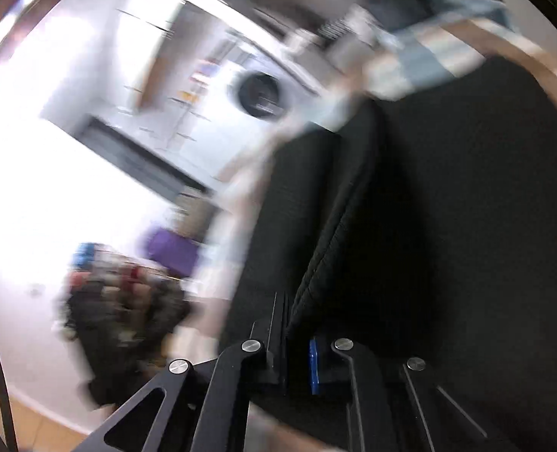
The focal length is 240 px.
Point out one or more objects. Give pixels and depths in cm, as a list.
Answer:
- black garment (455, 228): 11.5 cm

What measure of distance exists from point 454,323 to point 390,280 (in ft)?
0.16

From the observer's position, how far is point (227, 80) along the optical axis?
75.23 inches

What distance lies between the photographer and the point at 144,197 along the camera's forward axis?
1779mm

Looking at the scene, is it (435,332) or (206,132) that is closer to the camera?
(435,332)

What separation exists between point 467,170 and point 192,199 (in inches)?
65.96

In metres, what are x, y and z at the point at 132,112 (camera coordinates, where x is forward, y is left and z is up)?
(2.473, 2.029, 1.608)

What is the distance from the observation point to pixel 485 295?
8.3 centimetres

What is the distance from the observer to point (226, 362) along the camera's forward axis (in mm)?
68

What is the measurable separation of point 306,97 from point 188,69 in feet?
5.26

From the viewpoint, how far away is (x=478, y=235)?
0.328ft

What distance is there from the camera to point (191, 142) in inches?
110.28

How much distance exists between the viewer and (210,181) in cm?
329.9

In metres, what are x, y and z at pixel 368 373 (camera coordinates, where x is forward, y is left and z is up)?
(0.058, -0.028, -0.046)

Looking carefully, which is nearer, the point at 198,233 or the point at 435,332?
the point at 435,332

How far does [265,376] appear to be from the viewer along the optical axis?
0.07 m

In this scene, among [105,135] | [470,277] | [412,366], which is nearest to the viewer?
[412,366]

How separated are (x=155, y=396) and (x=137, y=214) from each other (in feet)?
6.69
